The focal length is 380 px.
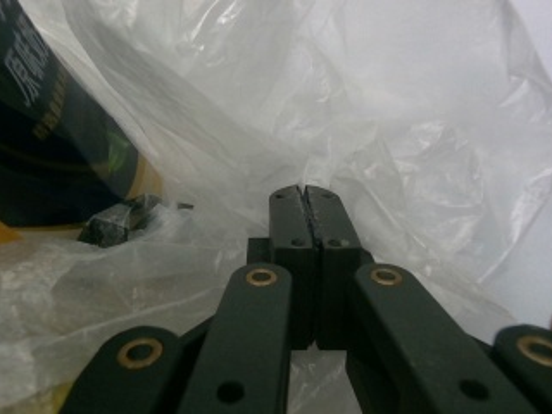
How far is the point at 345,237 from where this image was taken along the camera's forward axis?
0.263 feet

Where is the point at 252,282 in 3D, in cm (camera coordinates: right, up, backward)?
(-0.4, -1.4, -7.1)

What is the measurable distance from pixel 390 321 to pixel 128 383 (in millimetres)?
40

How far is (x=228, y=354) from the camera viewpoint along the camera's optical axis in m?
0.054

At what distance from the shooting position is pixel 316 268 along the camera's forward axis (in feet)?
0.262

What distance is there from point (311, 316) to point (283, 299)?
0.061ft

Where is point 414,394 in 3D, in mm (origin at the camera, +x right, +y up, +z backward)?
(19, -26, -52)

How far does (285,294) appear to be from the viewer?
0.221ft

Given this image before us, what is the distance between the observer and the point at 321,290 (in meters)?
0.078

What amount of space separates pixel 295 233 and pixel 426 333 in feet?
0.112

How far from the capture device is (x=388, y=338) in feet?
0.196

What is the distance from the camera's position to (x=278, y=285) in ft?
0.228

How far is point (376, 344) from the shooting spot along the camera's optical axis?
0.212ft

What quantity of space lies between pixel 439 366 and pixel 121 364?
4.5 cm

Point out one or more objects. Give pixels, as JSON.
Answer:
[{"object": "bag film", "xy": [364, 121]}]
